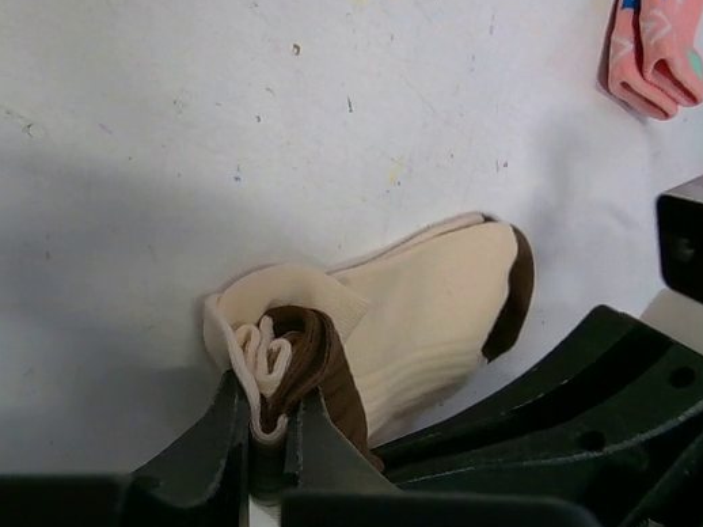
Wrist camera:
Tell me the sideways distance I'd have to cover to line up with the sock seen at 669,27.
17.2 centimeters to the right.
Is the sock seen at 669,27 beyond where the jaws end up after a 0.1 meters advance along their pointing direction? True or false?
true
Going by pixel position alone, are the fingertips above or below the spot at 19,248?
Below.
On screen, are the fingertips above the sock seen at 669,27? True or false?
False.
